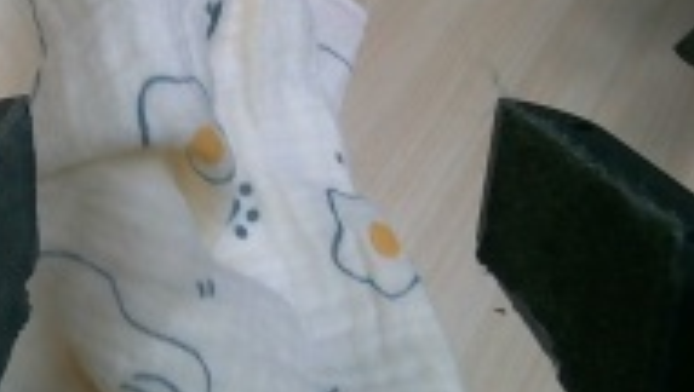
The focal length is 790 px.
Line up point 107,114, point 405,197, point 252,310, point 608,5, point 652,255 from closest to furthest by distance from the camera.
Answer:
1. point 652,255
2. point 107,114
3. point 252,310
4. point 405,197
5. point 608,5

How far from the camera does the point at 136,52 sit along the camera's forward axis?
130 millimetres

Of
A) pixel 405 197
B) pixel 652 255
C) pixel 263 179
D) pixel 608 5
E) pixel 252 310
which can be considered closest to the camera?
pixel 652 255

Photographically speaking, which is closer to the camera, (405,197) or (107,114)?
(107,114)

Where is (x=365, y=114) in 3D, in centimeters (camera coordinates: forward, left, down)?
(23.2, -0.5, -2.4)

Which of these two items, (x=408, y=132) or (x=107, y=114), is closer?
(x=107, y=114)

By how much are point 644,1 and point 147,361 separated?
0.269m

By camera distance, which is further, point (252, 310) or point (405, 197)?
point (405, 197)

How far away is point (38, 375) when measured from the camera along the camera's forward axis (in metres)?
0.148

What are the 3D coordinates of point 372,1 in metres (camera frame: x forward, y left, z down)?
(0.245, -0.008, -0.060)

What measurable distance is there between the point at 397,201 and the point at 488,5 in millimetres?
87

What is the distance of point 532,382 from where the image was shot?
9.51 inches

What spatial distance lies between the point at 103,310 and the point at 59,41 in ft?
0.156

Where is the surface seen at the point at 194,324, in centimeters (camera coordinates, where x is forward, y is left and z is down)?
(13.6, 2.6, 2.2)

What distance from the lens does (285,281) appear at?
186mm

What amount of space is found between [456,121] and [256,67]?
0.083 metres

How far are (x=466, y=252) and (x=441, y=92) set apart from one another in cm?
4.9

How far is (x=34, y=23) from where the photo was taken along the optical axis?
0.462ft

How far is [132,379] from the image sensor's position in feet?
0.426

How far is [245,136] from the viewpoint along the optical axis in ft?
0.616

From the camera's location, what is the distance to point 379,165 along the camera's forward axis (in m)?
0.230

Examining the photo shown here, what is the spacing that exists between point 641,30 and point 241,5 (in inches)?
7.69

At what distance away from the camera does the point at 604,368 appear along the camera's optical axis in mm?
88
